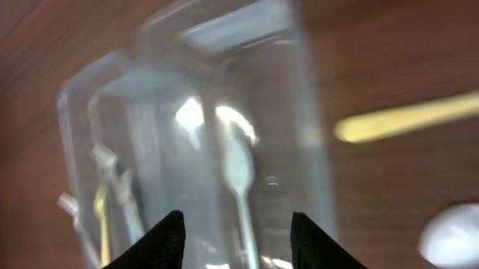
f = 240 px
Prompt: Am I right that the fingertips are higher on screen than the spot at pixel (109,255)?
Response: yes

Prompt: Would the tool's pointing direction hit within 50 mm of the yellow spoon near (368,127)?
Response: no

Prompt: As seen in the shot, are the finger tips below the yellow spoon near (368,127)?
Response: yes

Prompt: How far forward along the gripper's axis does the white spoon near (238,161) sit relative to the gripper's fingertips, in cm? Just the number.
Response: 16.7

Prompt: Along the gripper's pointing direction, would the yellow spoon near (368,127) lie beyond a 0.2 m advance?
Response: no

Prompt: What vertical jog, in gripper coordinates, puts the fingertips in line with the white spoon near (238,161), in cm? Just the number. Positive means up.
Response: -7.3

